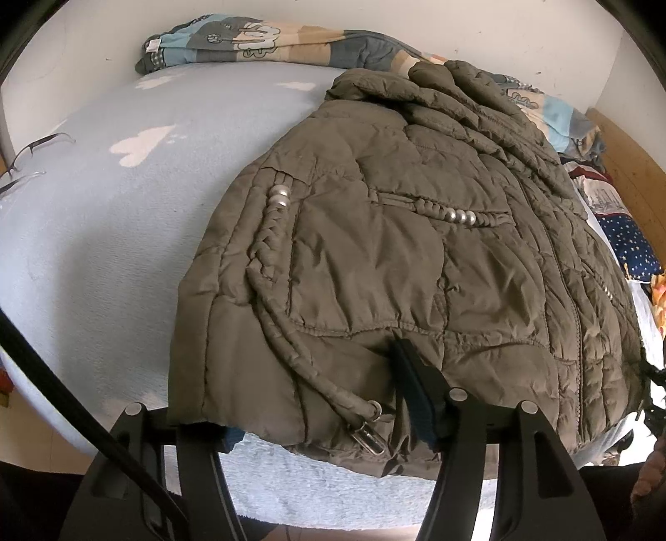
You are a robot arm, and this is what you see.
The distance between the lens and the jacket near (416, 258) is 13.5 centimetres.
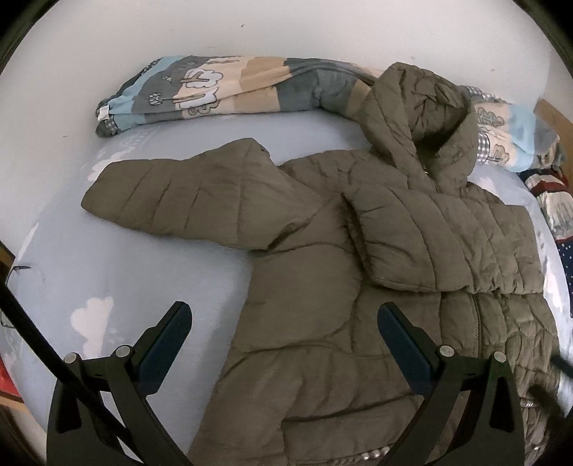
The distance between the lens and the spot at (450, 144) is 31.6 centimetres.
